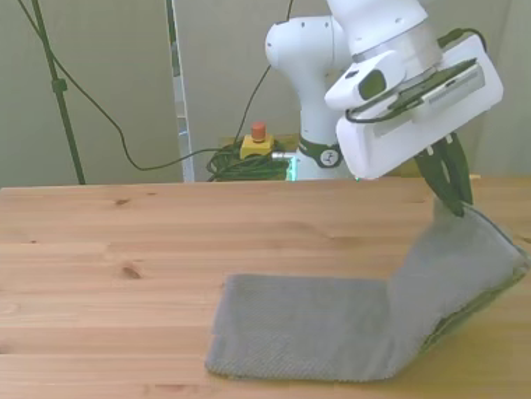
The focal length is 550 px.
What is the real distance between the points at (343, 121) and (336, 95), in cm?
2.7
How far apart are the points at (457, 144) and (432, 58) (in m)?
0.110
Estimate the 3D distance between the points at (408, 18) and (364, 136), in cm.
12.2
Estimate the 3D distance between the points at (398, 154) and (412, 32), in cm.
12.4
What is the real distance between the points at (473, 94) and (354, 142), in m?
0.154
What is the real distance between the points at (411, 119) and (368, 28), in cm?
10.7
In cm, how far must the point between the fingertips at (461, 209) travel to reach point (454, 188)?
3.4
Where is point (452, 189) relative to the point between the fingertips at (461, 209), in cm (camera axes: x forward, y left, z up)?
-2.0, 1.9, 2.2
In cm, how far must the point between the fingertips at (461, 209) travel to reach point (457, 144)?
7.8
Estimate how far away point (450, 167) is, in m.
0.626
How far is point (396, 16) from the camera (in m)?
0.549
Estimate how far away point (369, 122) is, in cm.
58.0
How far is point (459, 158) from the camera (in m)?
0.626
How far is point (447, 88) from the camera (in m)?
0.605
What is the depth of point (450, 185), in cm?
62.8
